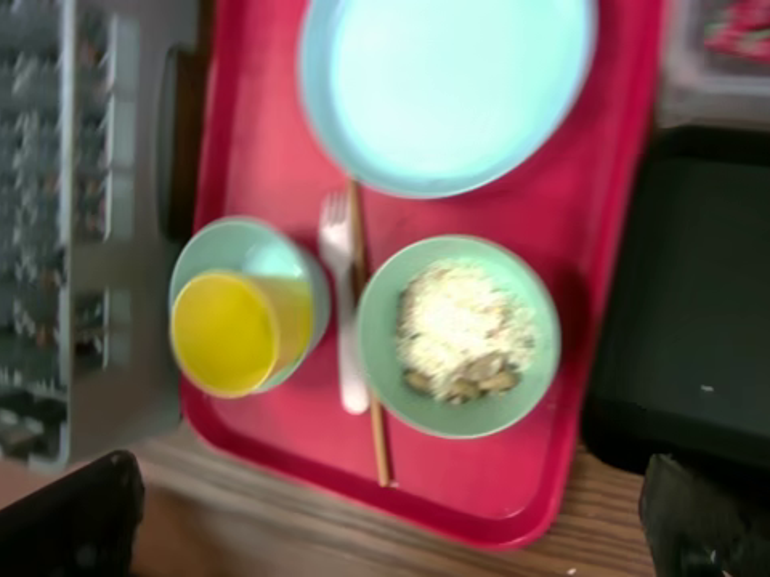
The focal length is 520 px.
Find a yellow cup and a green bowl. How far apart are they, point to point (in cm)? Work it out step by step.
Yellow cup: pixel (241, 314), depth ≈ 31.5 cm
Green bowl: pixel (472, 419), depth ≈ 32.8 cm
Difference in the image plane ≈ 15.7 cm
Depth difference = 32.8 - 31.5 = 1.3 cm
Distance = √(difference in the image plane² + depth difference²) = √(15.7² + 1.3²) = 15.8 cm
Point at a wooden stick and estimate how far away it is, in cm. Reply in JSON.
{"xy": [380, 439], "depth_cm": 37.3}
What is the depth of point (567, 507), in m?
0.336
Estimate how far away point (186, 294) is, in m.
0.315
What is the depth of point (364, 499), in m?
0.375
